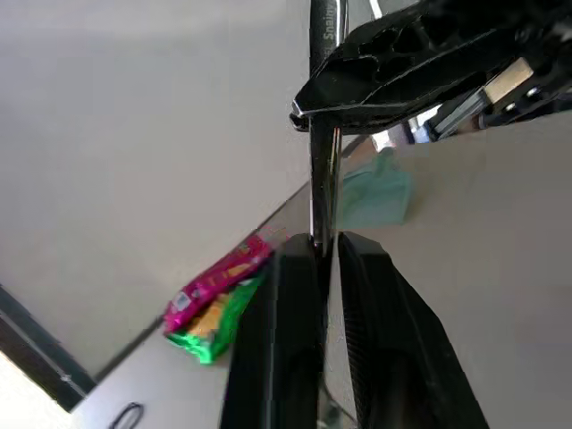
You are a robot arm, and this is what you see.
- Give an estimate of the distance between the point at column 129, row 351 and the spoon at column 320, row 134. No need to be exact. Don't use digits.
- twenty-eight inches
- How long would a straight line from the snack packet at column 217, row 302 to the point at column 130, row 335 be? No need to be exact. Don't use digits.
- eleven inches
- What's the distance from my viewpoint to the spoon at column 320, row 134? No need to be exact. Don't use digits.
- four inches
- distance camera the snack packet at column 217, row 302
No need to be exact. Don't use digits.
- twenty inches
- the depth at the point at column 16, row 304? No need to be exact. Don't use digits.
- twenty-two inches
